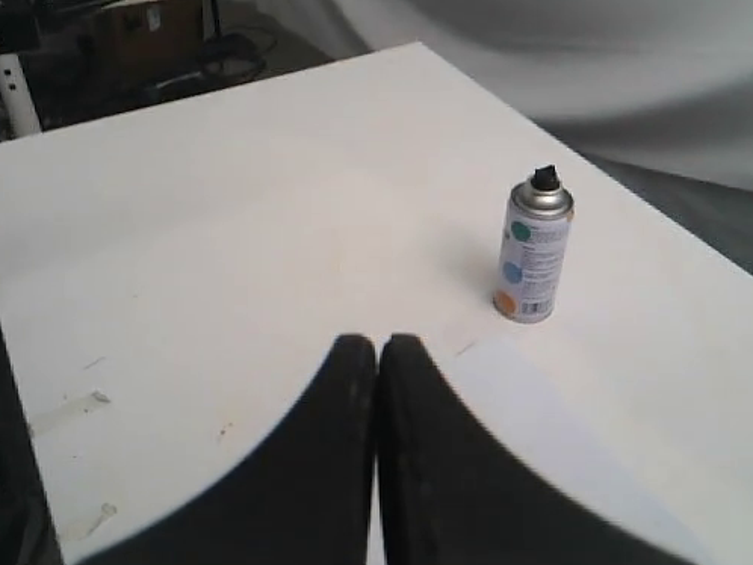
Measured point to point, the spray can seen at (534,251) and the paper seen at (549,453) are 18 cm apart.
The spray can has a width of 6 cm.
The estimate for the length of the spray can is 16 cm.
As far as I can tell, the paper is 63 cm from the camera.
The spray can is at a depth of 69 cm.
